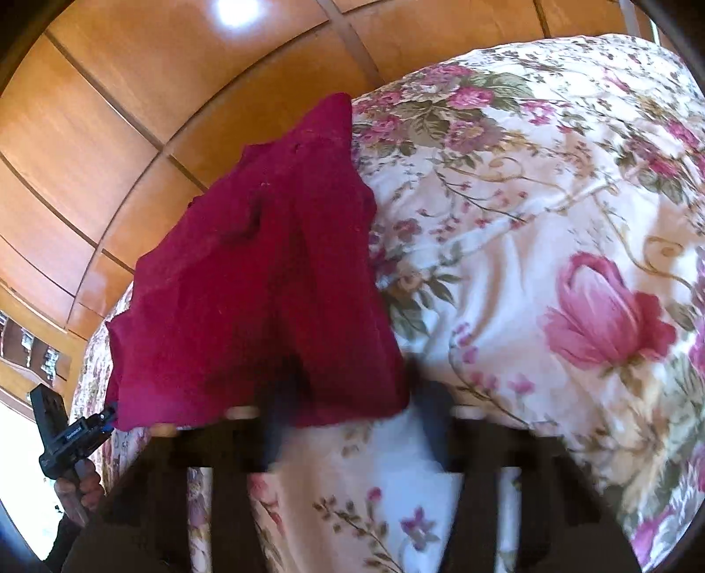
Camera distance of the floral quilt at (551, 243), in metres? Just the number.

0.105

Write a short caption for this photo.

A gripper's view of a dark red cloth lying on a floral-patterned bedspread beside a wooden panel.

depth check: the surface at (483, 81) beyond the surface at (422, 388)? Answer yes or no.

yes

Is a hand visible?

Yes, part of a hand can be seen at the left edge.

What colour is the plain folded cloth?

The plain folded cloth is a deep crimson red.

